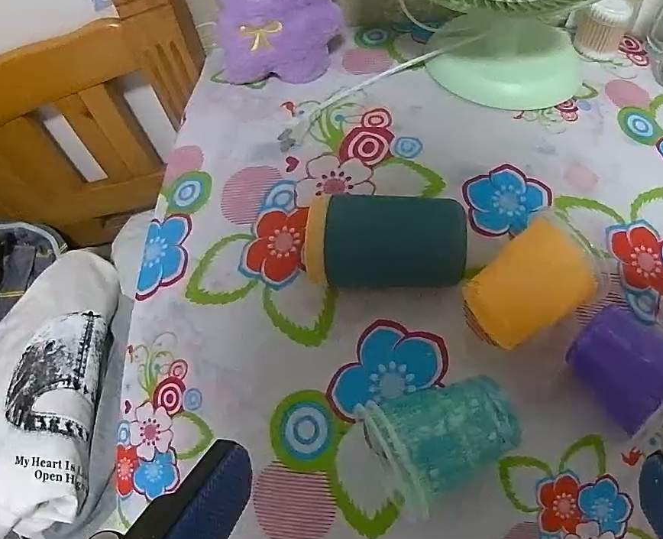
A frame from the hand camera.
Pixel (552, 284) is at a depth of 10 in.
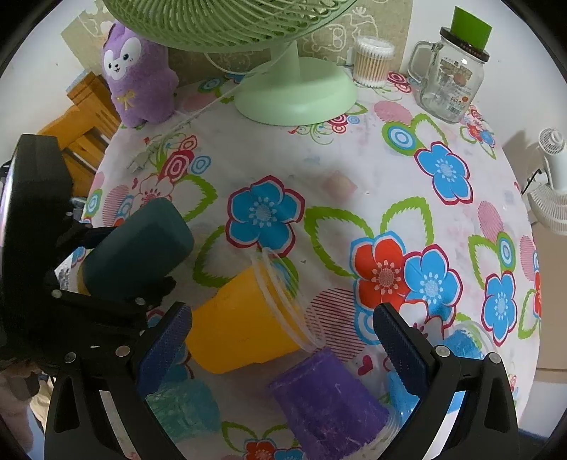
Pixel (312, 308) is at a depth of 7 in.
